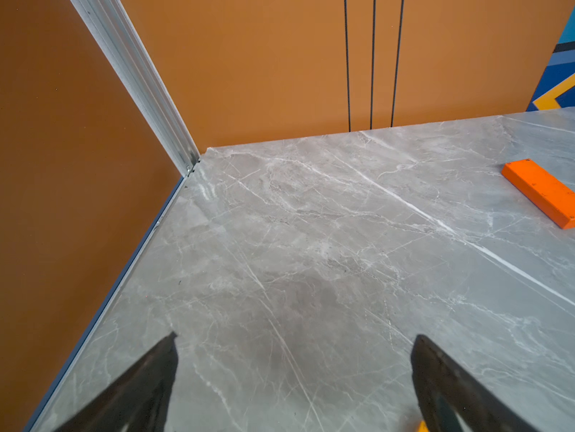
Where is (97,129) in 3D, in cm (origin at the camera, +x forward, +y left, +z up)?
(35.5, 27.2, 11.7)

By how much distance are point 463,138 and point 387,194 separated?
157 mm

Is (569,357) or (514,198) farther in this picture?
(514,198)

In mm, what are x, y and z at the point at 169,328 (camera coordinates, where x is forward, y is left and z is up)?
(263, 125, -112)

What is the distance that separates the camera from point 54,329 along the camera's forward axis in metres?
0.30

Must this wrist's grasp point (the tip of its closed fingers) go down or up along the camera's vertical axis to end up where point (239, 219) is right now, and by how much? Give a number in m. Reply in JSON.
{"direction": "up", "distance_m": 0.045}

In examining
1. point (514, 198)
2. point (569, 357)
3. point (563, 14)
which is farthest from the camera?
point (563, 14)

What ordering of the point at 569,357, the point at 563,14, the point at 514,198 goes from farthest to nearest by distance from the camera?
the point at 563,14 → the point at 514,198 → the point at 569,357

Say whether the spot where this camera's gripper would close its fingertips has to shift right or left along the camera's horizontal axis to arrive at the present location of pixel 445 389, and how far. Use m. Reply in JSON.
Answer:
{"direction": "right", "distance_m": 0.047}

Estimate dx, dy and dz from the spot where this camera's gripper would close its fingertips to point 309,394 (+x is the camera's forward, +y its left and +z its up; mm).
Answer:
(101, -15, -86)

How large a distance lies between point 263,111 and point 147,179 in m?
0.23

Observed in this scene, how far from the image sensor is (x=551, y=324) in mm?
186

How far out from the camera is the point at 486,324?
19.7 centimetres

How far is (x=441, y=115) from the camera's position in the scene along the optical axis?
0.40 meters

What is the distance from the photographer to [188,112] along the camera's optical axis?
1.533 ft

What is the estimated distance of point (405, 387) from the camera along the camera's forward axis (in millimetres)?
184

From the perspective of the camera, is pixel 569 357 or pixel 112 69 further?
pixel 112 69

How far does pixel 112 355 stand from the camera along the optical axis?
25.9 centimetres

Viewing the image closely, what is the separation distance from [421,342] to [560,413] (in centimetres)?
16.7

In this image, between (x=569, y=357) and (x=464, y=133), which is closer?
(x=569, y=357)

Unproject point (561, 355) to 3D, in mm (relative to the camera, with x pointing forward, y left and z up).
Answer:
(173, -204, -97)

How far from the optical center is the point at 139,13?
37.1 cm

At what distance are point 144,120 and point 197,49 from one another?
148 millimetres

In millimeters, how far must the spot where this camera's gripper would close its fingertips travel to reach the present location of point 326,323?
144

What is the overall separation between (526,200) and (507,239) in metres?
0.06

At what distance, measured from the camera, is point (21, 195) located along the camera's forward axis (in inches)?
10.87

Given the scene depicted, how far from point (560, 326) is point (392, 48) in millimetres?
358
